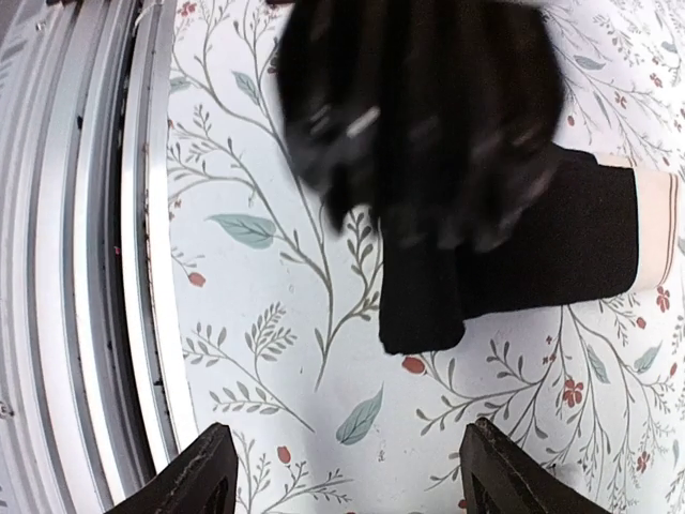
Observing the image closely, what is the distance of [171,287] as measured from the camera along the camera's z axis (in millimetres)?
154

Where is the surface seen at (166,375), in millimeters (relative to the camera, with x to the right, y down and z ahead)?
(-81, 55, 147)

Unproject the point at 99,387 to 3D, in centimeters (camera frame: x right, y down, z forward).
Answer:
(-11.8, 6.4, 14.1)

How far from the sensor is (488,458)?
0.08 metres

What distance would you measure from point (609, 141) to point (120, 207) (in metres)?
0.30

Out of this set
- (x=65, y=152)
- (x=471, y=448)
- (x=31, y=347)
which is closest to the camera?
(x=471, y=448)

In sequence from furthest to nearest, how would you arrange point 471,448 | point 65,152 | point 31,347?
point 65,152 → point 31,347 → point 471,448

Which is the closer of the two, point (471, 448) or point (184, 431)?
point (471, 448)

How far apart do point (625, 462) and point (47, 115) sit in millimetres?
415

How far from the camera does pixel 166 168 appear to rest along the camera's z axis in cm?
16.5

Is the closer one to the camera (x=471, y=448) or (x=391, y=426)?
(x=471, y=448)

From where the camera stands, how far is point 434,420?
0.15 m

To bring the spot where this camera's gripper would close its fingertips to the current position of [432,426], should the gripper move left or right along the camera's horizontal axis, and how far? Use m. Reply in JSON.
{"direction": "right", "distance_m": 0.039}

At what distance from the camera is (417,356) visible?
6.10 inches

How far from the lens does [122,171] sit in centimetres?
17.4

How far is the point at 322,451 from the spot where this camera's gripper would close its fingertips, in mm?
62

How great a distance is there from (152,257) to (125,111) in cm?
9.7

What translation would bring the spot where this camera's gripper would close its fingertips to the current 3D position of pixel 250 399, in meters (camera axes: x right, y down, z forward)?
(-0.042, 0.011, 0.053)

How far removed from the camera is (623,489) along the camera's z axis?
14.4 centimetres

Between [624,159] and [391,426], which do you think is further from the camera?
[624,159]

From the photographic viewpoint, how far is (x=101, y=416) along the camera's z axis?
0.14 m

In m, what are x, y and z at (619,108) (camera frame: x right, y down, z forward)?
(0.198, -0.105, 0.197)

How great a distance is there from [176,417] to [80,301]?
74mm

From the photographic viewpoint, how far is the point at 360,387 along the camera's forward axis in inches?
5.93

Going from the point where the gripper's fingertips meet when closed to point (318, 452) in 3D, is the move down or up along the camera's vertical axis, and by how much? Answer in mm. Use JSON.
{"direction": "down", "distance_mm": 34}

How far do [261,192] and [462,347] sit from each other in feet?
0.39

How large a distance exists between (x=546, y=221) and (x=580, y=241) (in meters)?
0.02
